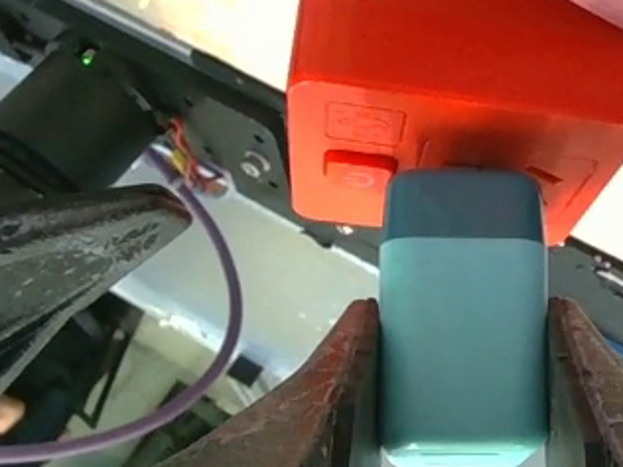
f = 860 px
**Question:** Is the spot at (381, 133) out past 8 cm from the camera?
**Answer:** yes

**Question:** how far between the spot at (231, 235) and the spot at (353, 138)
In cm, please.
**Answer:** roughly 43.1 cm

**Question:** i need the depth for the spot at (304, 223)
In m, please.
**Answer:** roughly 0.472 m

